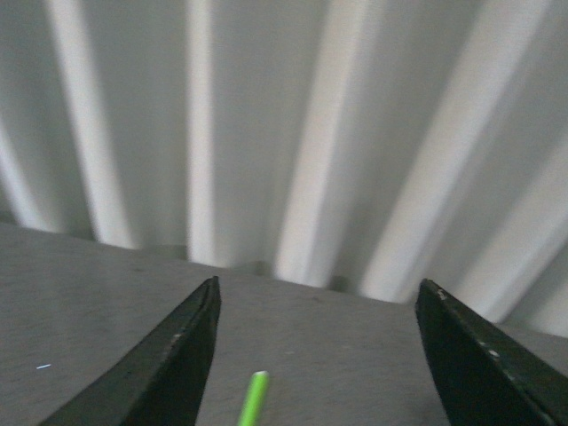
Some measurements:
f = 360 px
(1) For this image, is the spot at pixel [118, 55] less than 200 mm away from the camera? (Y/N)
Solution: N.
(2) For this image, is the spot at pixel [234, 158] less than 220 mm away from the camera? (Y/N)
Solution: N.
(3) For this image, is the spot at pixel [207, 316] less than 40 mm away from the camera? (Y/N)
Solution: N.
